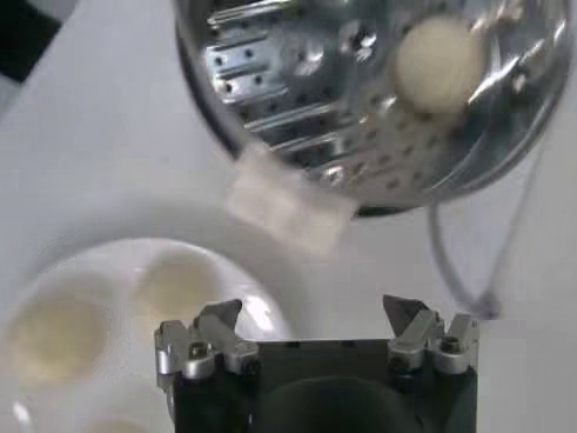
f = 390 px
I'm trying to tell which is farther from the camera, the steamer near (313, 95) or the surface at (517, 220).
the surface at (517, 220)
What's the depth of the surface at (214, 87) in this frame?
around 11.7 inches
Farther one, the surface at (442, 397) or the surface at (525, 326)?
the surface at (525, 326)
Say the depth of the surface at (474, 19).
around 13.6 inches
